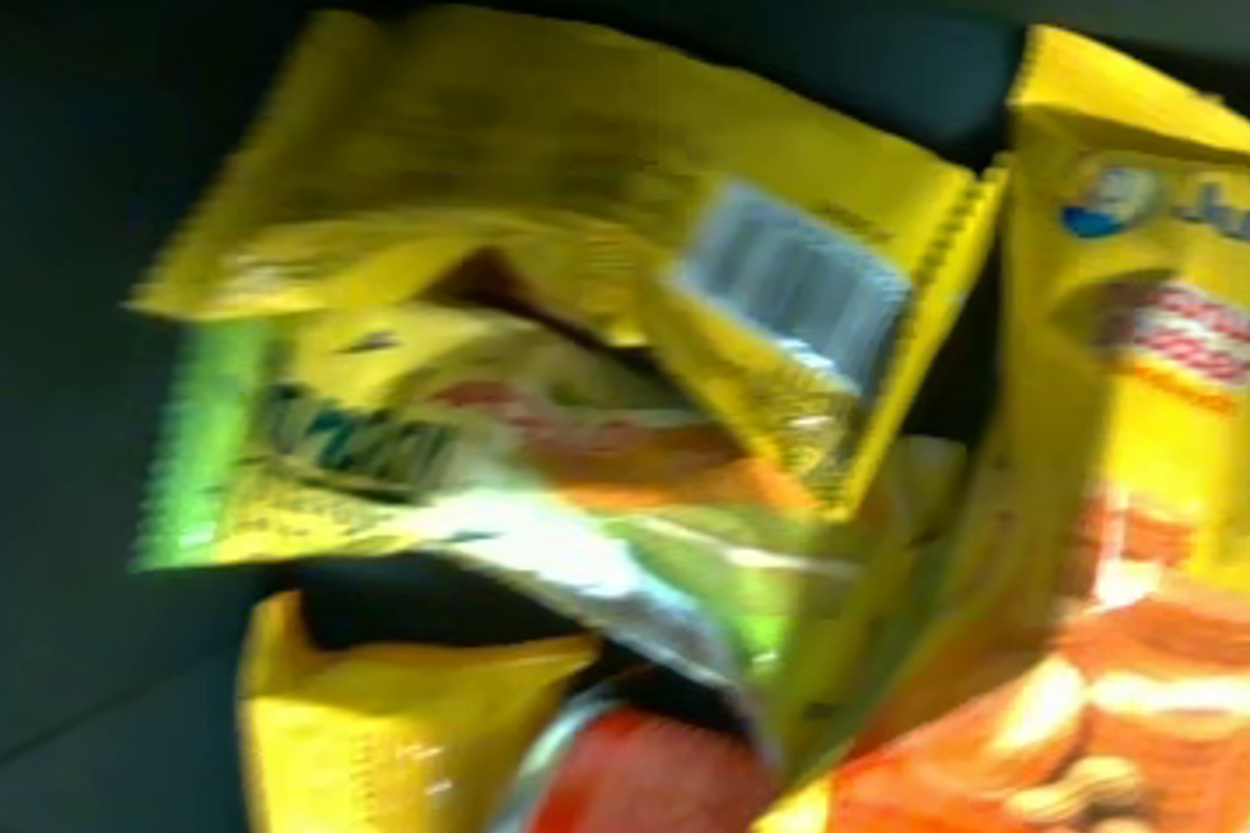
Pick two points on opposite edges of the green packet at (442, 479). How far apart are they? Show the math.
Real size ≈ 10.7 cm
Edges: (174, 401), (887, 609)
Size in the image = √((887 − 174)² + (609 − 401)²) = 743 px
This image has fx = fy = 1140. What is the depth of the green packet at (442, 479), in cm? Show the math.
Depth = focal length × real size / size in the image = 1140 × 10.7 / 743 = 16.4 cm
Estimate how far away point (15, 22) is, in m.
0.130
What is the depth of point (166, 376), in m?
0.164
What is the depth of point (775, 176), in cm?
14.0
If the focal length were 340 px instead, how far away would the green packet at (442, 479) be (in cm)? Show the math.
Depth = focal length × real size / size in the image = 340 × 10.7 / 743 = 4.9 cm
